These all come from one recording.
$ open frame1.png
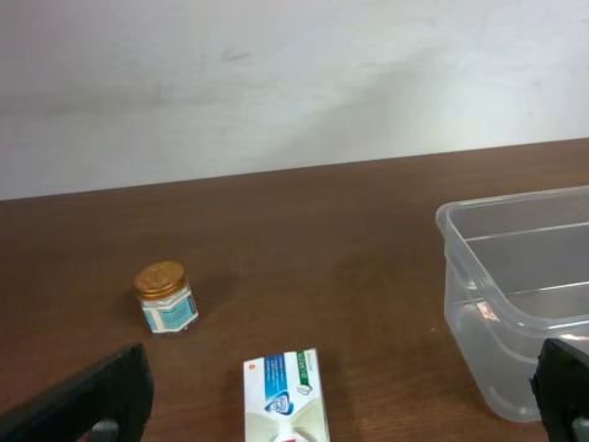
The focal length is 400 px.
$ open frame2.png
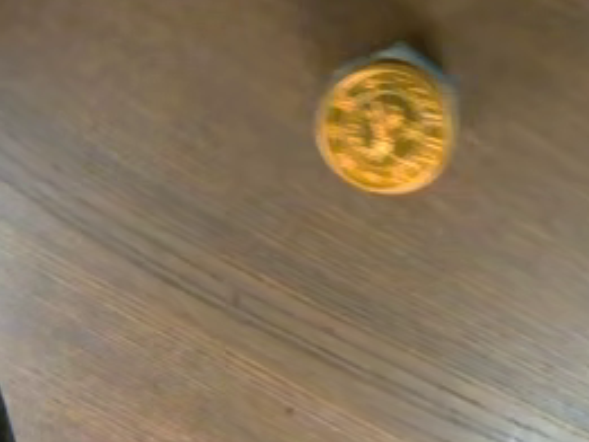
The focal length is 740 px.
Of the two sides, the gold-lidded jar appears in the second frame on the right.
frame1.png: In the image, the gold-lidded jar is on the left.
